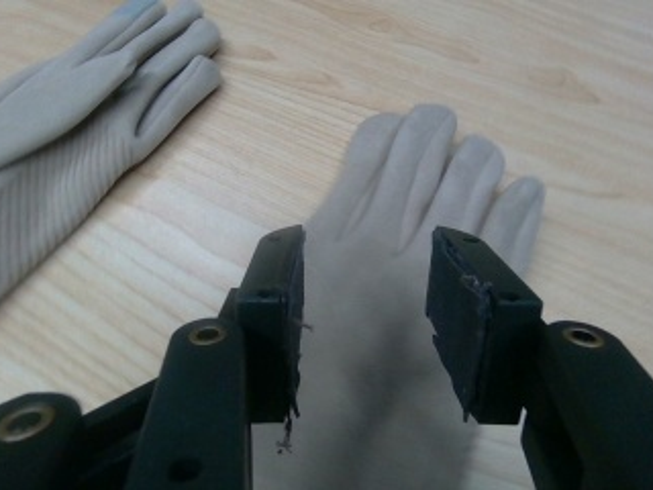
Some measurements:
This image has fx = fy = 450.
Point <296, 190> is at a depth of 18.9 centimeters.
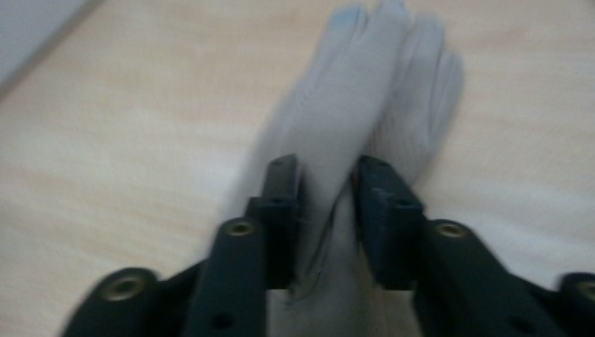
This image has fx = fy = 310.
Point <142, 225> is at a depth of 13.6 centimeters.
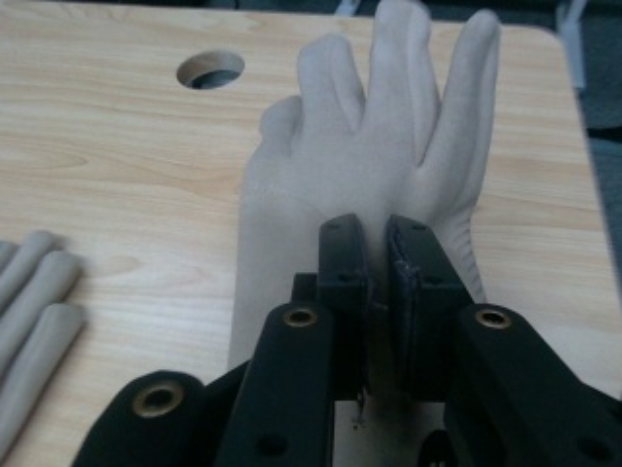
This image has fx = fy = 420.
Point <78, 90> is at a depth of 31.0 centimeters.
